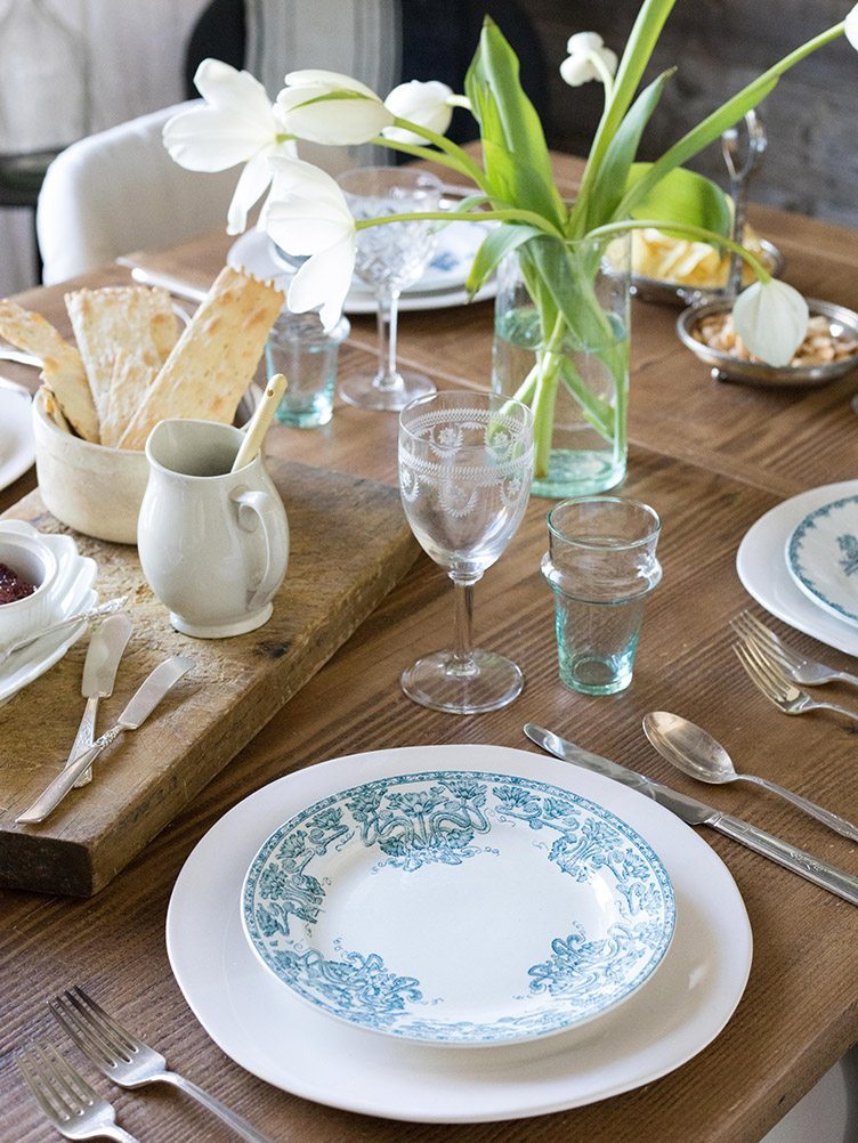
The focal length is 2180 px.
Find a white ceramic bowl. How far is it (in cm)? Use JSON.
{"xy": [95, 477], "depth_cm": 134.2}
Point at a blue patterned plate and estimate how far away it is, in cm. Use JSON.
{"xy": [458, 908], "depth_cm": 109.7}
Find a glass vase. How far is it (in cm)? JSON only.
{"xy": [567, 357], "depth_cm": 143.9}
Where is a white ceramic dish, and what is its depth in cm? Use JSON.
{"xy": [451, 1071], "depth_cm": 101.2}
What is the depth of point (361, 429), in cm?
156.7
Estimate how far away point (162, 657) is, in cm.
125.1
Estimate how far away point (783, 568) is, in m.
1.38
